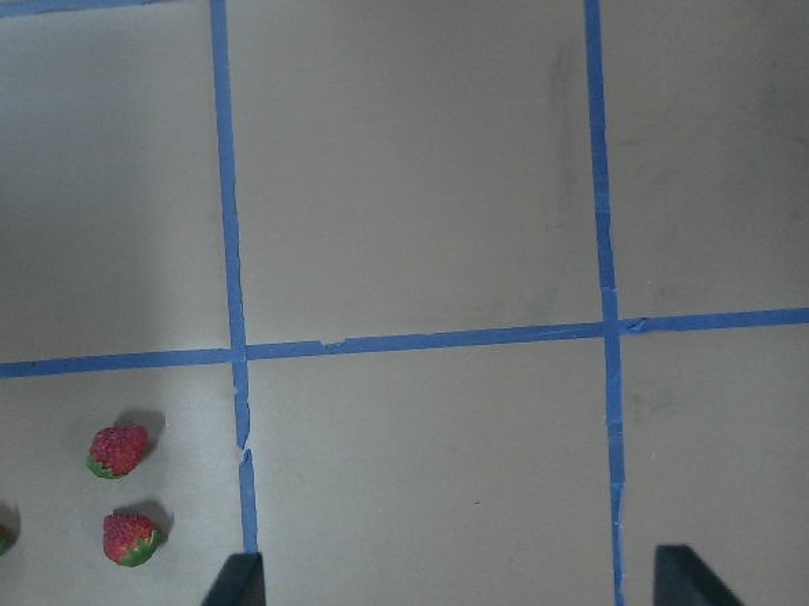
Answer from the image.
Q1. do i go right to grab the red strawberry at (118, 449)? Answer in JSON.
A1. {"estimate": false}

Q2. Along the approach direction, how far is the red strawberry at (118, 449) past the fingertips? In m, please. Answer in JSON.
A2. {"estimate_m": 0.229}

